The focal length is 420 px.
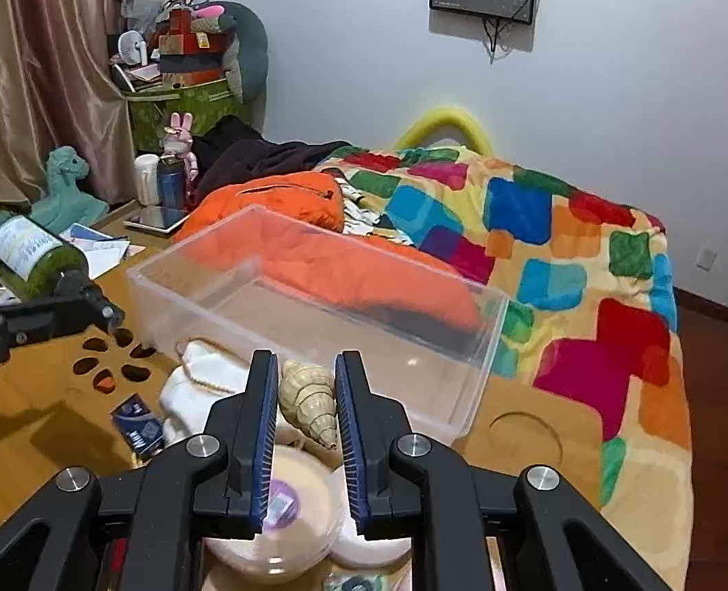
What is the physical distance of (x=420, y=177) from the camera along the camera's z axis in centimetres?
88.9

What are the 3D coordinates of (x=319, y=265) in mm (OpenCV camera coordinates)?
(-42, -29, 400)

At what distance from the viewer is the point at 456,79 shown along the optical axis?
150.5cm

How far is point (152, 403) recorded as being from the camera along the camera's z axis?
27.9 cm

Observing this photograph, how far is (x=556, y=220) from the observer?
762 mm

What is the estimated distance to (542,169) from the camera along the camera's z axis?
158.0 centimetres

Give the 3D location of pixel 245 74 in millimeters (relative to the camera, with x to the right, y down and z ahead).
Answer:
(-495, -964, 1611)

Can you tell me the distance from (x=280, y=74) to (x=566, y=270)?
63.33 inches

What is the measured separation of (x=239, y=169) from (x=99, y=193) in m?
1.24

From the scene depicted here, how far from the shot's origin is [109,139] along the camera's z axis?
1615 mm

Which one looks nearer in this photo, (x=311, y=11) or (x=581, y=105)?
(x=581, y=105)

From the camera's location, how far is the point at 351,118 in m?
1.77

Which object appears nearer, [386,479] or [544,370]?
[386,479]

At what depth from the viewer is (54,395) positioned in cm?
25.8

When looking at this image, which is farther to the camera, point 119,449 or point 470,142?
point 470,142

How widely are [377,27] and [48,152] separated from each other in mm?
1602

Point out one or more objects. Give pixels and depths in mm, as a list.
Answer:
- seashell (308, 402): 114 mm

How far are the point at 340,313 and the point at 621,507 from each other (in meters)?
0.41
